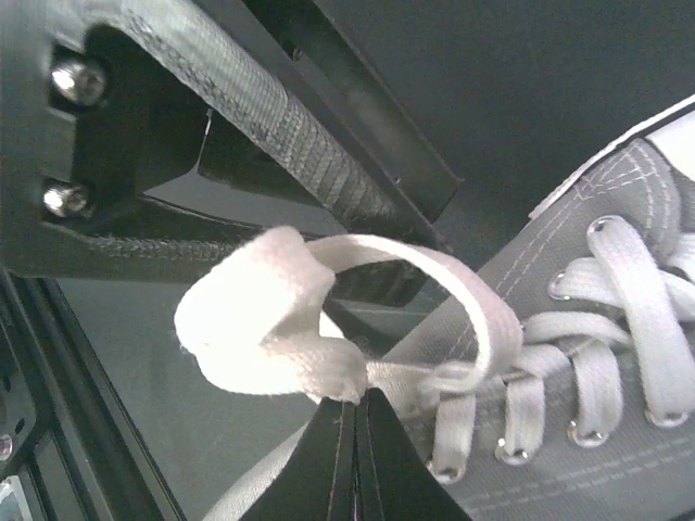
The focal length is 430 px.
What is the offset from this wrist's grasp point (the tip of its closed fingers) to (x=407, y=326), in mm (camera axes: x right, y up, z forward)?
(23, 8, 73)

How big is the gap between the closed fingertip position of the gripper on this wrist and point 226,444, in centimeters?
13.1

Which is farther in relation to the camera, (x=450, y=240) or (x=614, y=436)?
(x=450, y=240)

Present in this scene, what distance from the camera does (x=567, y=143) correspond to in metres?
0.153

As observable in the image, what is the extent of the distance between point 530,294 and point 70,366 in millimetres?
277

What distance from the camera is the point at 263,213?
0.706ft

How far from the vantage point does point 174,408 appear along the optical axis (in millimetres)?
220

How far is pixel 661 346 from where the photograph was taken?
8.3 centimetres

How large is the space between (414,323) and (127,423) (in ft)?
0.574

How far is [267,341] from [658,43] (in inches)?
6.56

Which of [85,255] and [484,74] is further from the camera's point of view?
[484,74]

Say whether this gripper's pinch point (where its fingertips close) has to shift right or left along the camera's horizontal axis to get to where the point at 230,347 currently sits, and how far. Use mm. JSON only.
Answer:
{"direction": "left", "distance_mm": 23}

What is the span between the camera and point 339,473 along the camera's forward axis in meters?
0.063

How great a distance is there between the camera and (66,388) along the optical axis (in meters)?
0.260

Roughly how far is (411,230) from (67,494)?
27.7 cm

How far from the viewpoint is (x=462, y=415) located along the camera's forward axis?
0.091 m

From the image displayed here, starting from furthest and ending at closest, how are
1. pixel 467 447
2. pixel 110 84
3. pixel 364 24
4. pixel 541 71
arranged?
pixel 364 24
pixel 541 71
pixel 467 447
pixel 110 84

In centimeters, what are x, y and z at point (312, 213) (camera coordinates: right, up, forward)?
(-1.5, 2.3, 20.1)

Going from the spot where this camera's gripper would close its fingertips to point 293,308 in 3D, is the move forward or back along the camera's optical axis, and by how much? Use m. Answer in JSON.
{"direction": "back", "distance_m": 0.021}

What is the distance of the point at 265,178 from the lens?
125mm

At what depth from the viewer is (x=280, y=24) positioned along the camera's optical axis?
101 millimetres

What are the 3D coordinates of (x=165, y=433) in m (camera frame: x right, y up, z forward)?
(-0.092, -0.089, 0.219)

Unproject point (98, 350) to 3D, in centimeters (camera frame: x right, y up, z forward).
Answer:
(-15.0, -5.4, 25.7)

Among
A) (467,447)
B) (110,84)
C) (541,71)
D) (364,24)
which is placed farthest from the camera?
(364,24)

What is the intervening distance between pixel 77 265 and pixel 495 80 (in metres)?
0.162
